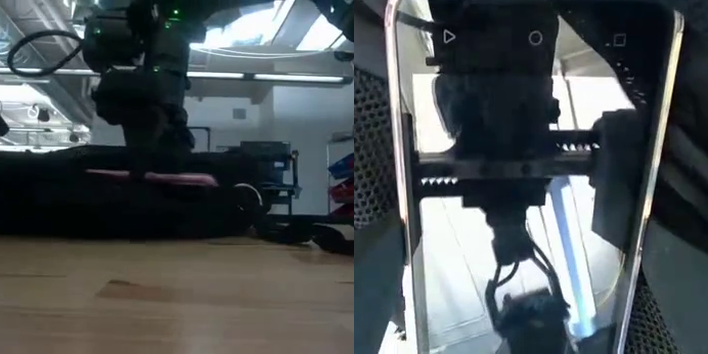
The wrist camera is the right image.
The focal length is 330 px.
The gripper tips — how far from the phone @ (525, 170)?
0.025 metres
